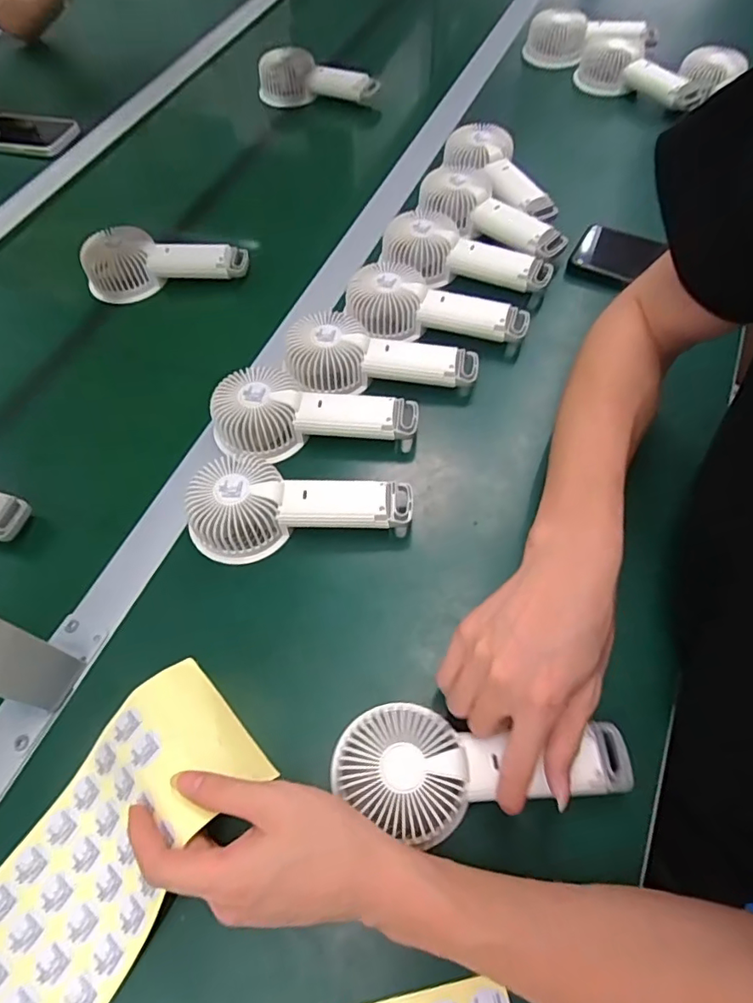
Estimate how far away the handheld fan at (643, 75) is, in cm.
71.5
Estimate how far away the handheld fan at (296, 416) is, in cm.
46.7
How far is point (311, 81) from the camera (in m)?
0.745
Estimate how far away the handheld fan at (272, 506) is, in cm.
42.5
